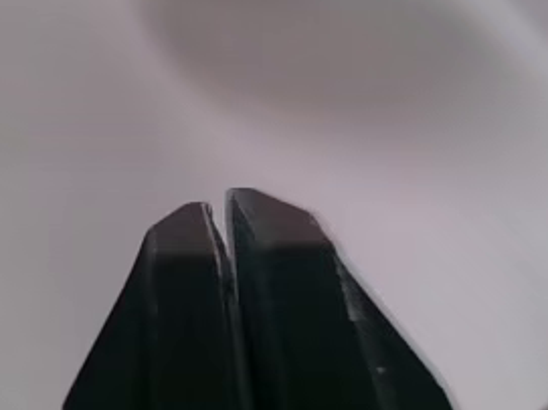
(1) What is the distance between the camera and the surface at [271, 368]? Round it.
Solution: around 7cm
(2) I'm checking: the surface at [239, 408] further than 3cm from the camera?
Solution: yes
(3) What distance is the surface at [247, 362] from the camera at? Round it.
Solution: around 7cm
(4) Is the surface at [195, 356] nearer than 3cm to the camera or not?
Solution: no
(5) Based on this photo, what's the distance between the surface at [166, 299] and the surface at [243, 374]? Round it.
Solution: around 1cm
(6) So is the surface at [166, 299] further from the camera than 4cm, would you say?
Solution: yes
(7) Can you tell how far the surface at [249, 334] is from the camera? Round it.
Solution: around 7cm
